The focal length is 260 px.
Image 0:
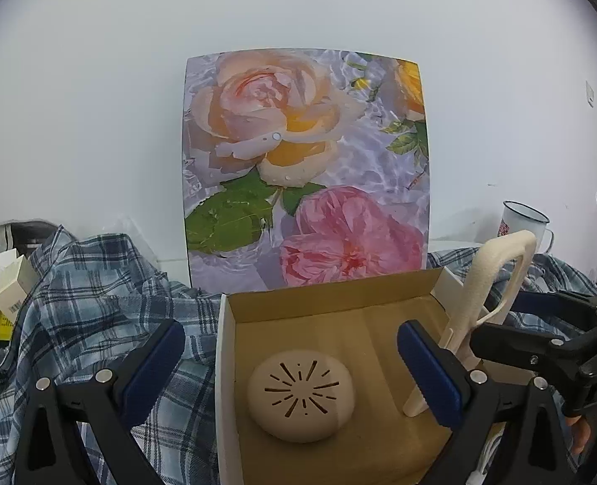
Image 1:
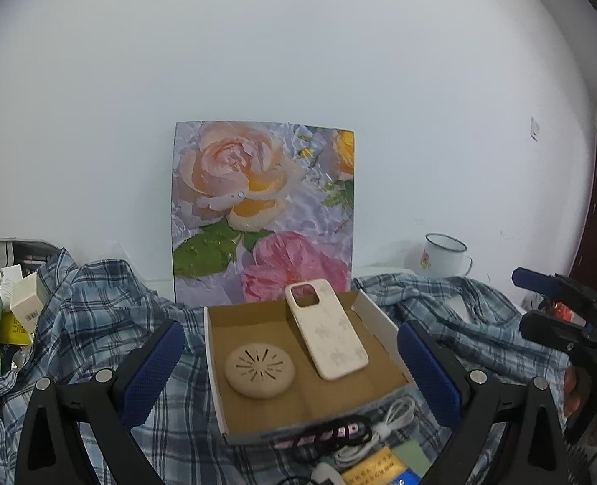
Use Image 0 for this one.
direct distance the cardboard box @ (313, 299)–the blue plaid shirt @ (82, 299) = 24.2 centimeters
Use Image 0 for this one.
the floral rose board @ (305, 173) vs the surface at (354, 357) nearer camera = The surface at (354, 357)
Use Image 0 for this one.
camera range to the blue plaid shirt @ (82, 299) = 19.0 centimeters
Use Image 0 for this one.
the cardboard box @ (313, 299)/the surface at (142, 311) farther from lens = The cardboard box @ (313, 299)
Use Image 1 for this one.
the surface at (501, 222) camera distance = 73.1 centimeters
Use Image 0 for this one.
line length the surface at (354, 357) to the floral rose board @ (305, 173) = 19.4 centimeters
